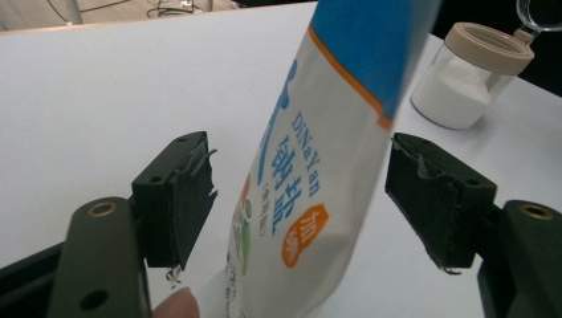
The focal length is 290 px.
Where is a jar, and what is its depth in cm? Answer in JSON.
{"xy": [483, 56], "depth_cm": 27.3}
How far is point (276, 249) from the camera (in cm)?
7.9
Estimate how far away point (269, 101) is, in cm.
29.8
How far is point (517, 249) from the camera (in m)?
0.060
